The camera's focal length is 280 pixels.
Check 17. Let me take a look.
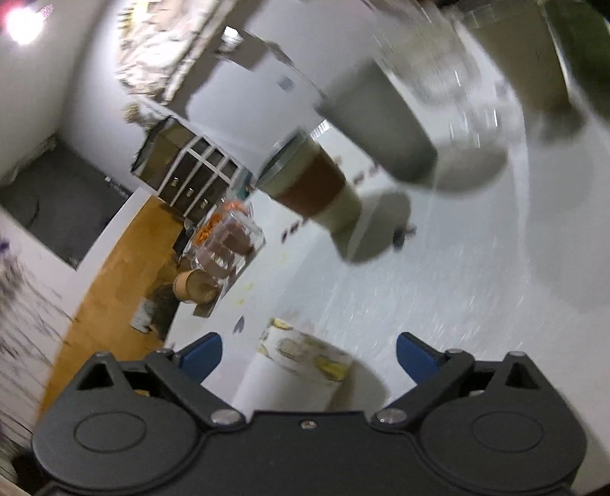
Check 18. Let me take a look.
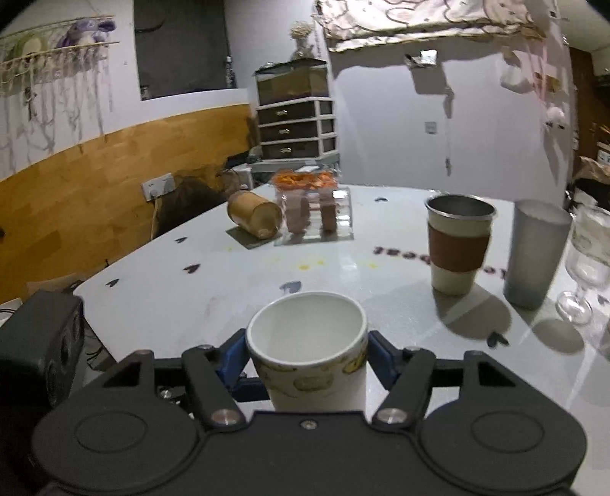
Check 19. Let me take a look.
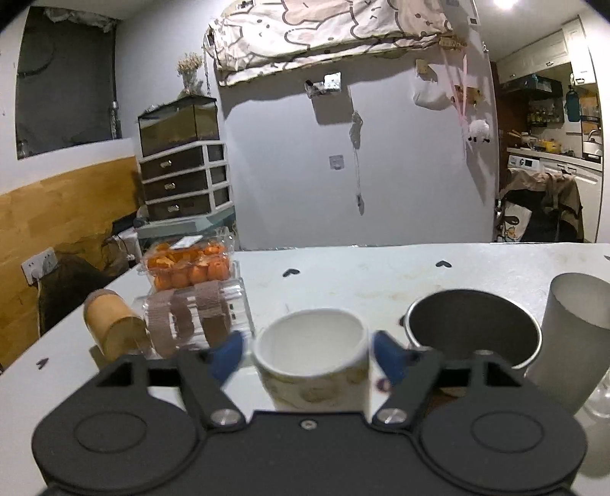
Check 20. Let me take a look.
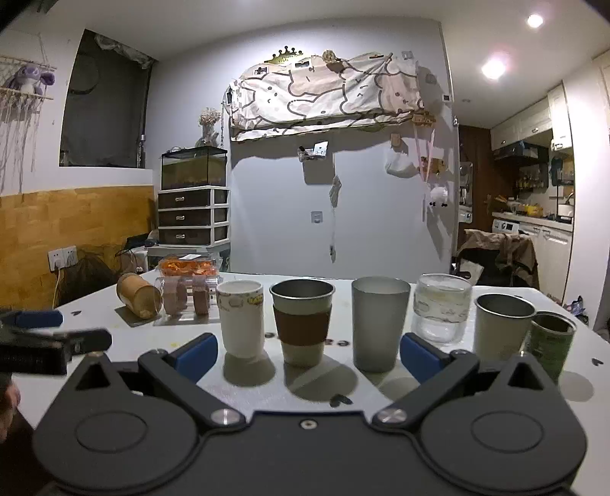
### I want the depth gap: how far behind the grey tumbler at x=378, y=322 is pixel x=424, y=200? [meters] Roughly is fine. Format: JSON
{"result_m": 0.88}

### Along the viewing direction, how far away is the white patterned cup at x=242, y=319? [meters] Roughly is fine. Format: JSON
{"result_m": 0.35}

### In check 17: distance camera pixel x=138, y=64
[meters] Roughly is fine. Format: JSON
{"result_m": 0.89}

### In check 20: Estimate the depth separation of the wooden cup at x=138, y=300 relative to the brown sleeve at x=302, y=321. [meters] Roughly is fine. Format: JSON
{"result_m": 0.12}

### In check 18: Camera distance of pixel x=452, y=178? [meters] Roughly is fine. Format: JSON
{"result_m": 1.11}

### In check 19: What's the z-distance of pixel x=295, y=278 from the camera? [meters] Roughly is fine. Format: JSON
{"result_m": 0.45}

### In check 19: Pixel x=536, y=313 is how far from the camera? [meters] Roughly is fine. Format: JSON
{"result_m": 0.27}

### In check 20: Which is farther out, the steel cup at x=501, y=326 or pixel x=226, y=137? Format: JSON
{"result": "pixel x=226, y=137"}

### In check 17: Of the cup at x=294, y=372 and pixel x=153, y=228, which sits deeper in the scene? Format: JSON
{"result": "pixel x=153, y=228"}

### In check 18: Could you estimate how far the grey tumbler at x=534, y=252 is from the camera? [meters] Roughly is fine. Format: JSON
{"result_m": 0.23}

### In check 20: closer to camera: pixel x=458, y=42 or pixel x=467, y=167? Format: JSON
{"result": "pixel x=458, y=42"}

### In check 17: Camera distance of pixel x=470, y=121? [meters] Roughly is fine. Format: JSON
{"result_m": 0.23}

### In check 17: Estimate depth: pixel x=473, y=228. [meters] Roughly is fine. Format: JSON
{"result_m": 0.17}

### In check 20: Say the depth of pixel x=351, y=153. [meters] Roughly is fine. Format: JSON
{"result_m": 1.23}

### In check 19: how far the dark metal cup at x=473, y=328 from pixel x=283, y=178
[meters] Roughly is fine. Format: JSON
{"result_m": 1.06}

